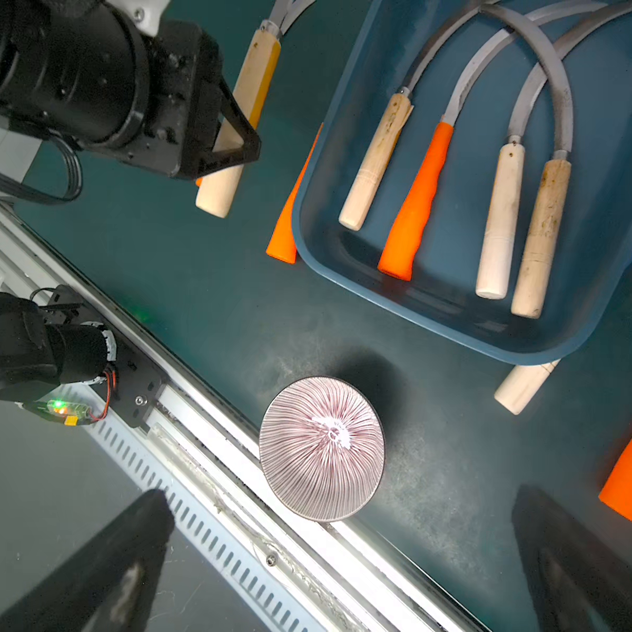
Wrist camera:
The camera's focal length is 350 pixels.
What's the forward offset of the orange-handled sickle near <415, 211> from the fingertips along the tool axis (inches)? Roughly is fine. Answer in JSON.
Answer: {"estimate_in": 11}
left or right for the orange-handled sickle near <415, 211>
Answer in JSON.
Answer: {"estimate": "right"}
